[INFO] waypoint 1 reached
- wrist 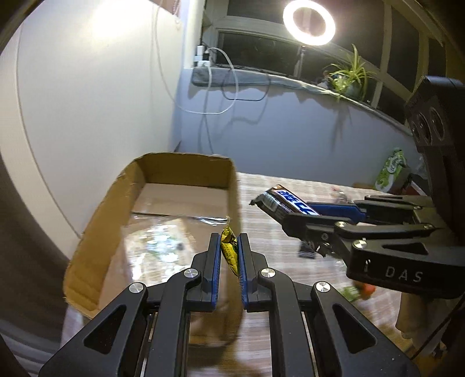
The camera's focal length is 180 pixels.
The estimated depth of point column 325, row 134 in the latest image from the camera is 70.1 cm.
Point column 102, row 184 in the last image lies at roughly 24.6 cm from the camera.
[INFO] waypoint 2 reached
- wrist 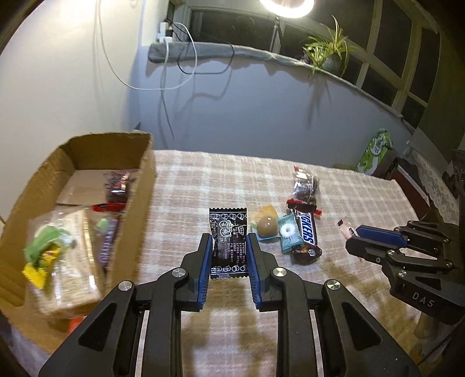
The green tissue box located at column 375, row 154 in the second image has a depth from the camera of 69.1 cm.
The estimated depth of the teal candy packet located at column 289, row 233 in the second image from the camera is 19.4 cm.
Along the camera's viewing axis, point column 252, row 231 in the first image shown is 25.9 cm out.
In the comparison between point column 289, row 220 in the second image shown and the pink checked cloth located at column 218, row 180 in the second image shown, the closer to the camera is point column 289, row 220 in the second image shown.
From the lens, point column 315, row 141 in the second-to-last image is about 72.9 cm away.
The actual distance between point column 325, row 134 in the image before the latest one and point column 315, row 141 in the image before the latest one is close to 6.2 cm.
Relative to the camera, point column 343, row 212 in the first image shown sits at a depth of 12.6 cm.
